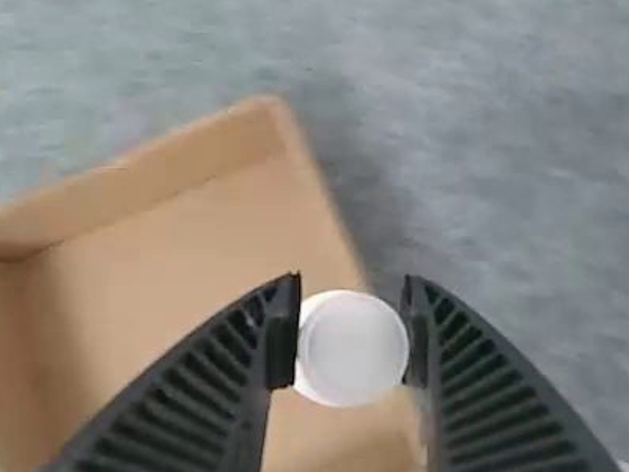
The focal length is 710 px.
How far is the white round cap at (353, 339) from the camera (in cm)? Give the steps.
Physical size: about 2.0 cm
Endpoints: (348, 404), (358, 293)
Size in pixels = sqrt((358 - 348)^2 + (404 - 293)^2) = 111 px
Depth = focal length * physical size / size in pixels = 710 * 2.0 / 111 = 12.8 cm
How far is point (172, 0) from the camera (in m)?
0.393
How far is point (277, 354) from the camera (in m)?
0.120
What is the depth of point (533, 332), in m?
0.309
